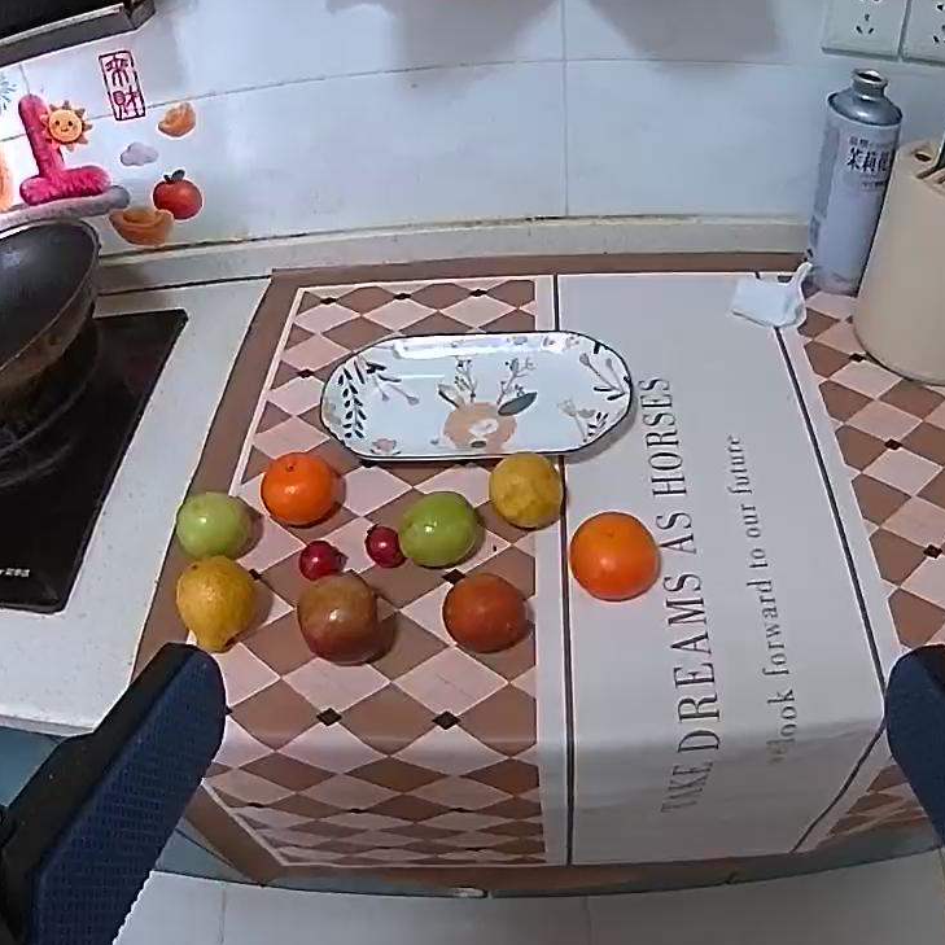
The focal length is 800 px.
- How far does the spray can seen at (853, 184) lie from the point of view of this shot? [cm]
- 74.8 cm
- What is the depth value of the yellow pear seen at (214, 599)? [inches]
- 20.8 in
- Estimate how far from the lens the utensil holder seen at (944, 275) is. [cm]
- 65.4 cm
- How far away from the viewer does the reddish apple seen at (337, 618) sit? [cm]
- 51.6 cm
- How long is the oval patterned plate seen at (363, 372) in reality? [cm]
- 28.3 cm
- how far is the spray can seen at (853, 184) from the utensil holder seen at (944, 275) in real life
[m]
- 0.151 m
